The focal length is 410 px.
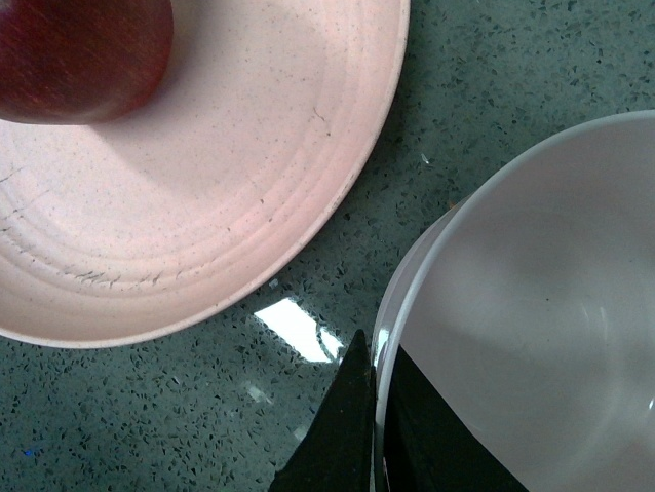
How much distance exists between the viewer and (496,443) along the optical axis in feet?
0.421

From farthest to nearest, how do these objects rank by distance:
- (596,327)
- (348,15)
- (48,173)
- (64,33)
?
(48,173) > (348,15) > (596,327) > (64,33)

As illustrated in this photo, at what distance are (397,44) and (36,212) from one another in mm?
167

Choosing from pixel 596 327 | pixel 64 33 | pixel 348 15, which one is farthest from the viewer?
pixel 348 15

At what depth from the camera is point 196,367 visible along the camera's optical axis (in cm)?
16.9

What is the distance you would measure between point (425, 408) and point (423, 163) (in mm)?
105

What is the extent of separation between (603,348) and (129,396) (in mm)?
183

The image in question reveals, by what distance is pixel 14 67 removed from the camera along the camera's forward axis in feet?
0.350

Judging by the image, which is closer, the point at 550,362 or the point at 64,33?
the point at 64,33

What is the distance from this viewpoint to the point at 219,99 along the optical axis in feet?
0.548

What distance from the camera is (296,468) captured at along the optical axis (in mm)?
60

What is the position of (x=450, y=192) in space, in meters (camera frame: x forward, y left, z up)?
(0.152, -0.045, 0.020)

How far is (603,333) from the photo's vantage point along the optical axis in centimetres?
13.1

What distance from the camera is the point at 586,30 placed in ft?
0.498

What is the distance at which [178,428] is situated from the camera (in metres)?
0.169

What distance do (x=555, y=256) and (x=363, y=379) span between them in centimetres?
8.7

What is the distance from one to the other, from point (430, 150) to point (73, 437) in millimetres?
195

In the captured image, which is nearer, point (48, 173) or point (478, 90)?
point (478, 90)

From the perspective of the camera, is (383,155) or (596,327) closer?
(596,327)

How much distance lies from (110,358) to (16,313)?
0.041 m

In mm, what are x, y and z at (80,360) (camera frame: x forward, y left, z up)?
(181, 111, -51)

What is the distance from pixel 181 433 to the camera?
0.551 feet

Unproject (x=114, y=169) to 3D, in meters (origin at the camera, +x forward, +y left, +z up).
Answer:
(0.174, 0.091, 0.033)
